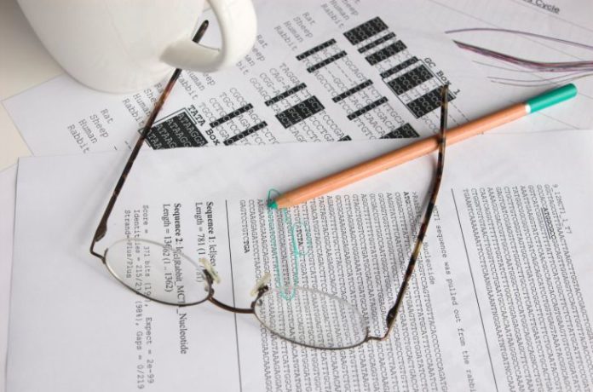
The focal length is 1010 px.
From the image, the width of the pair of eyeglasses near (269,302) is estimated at 14.0 cm.
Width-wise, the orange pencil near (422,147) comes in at 0.6 cm.
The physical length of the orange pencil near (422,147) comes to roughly 15.6 cm.
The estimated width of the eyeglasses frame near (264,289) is 14.1 cm.
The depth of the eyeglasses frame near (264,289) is 44.7 cm.
